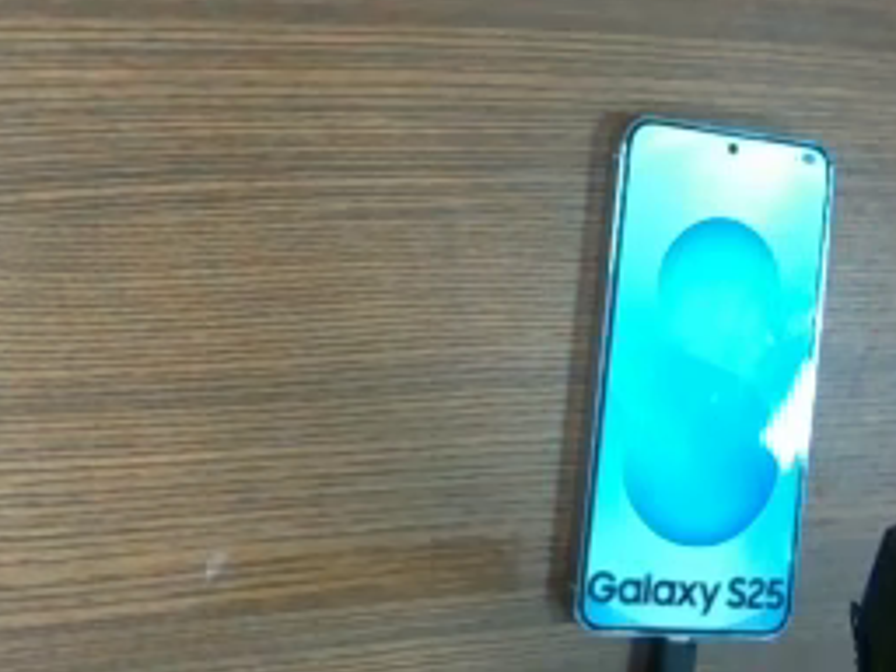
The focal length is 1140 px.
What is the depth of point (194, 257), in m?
0.298
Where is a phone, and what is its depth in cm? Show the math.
Position in the image: (705, 414)
Opposite edges: (682, 635), (727, 129)
Span in the image = √((727 − 682)² + (635 − 129)²) = 508 px
Actual span ≈ 14.6 cm
Depth = focal length × actual span ÷ span in the image = 1140 × 14.6 ÷ 508 = 32.8 cm
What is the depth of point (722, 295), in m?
0.330
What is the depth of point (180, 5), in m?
0.299
